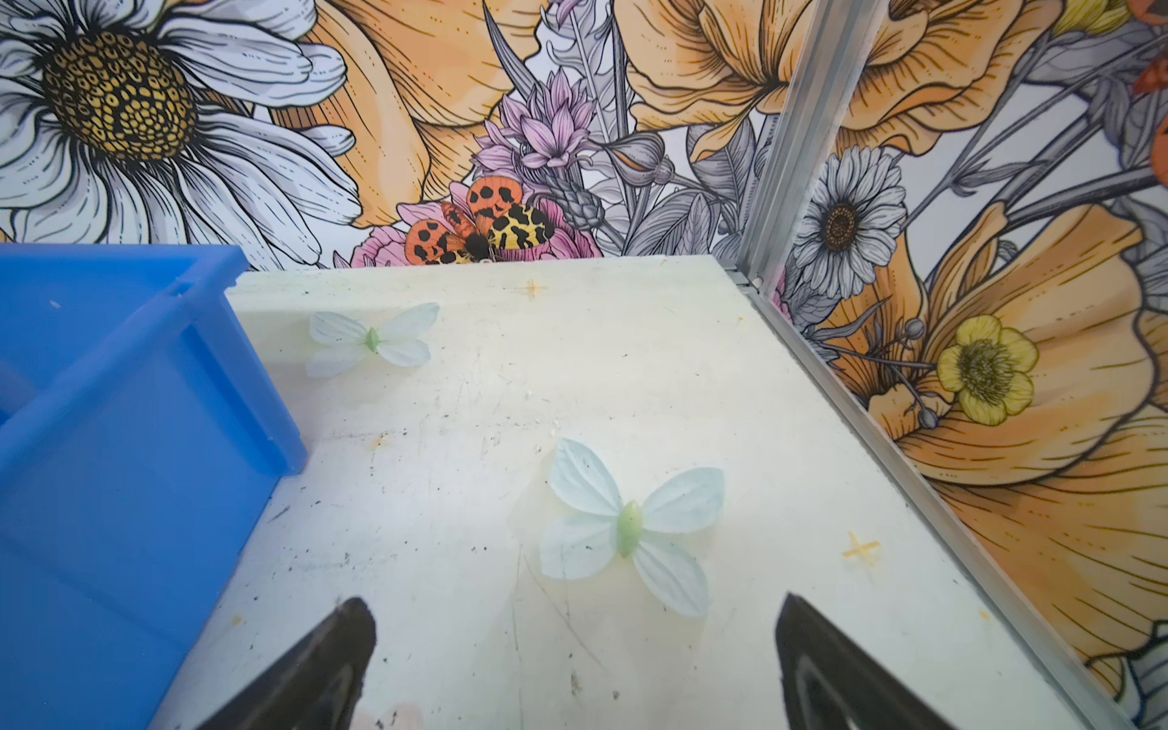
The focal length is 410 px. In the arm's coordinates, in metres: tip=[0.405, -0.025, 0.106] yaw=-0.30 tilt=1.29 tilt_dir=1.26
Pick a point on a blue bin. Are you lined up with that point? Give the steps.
Blue bin: at (152, 444)
Where the gripper would land if lowered straight down: (563, 718)
Gap right in the picture: about -0.157 m
Gap up in the picture: about 0.064 m
Picture right, in the arm's axes = (cos(yaw), sin(yaw)) = (cos(-0.30), sin(-0.30)) = (0.955, -0.296)
Picture up, in the arm's axes = (-sin(yaw), cos(yaw)) = (0.296, 0.955)
Move = gap right * picture right + gap up * picture up = -0.157 * (0.955, -0.296) + 0.064 * (0.296, 0.955) = (-0.131, 0.108) m
Goal = tip + move = (0.405, -0.025) + (-0.131, 0.108) = (0.274, 0.083) m
Length of the move = sqrt((-0.131)^2 + 0.108^2) = 0.170 m
Lined up (within 0.02 m)? 0.170 >= 0.02, so no
